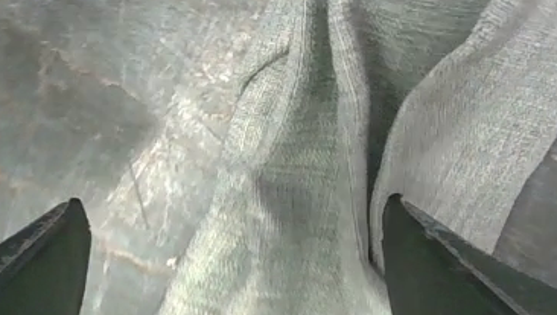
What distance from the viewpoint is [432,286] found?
11.3 centimetres

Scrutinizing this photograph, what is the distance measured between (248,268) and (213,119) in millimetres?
56

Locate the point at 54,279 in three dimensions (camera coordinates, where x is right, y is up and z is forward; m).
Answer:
(-0.042, -0.022, 0.120)

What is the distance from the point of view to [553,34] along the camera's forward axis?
0.578ft

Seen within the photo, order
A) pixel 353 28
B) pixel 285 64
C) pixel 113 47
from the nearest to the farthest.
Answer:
1. pixel 353 28
2. pixel 285 64
3. pixel 113 47

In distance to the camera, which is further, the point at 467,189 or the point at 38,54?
the point at 38,54

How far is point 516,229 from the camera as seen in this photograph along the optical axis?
0.211 m

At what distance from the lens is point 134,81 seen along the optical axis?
233mm

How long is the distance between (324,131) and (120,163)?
83 millimetres

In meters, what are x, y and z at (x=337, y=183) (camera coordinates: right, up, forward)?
(0.017, -0.008, 0.199)

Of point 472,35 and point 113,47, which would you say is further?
point 113,47

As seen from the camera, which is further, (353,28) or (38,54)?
(38,54)

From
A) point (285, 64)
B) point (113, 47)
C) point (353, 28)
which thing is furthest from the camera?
point (113, 47)

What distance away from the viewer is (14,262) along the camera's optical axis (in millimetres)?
102

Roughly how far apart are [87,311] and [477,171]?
153mm

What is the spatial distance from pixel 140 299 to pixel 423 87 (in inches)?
5.24

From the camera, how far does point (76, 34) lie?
0.772 ft

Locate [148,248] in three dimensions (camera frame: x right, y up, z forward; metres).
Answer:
(-0.048, -0.033, 0.240)

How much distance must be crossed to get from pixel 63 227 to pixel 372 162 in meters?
0.091

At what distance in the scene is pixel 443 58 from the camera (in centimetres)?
17.7

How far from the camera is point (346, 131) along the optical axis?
183 mm

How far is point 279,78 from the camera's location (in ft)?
0.655
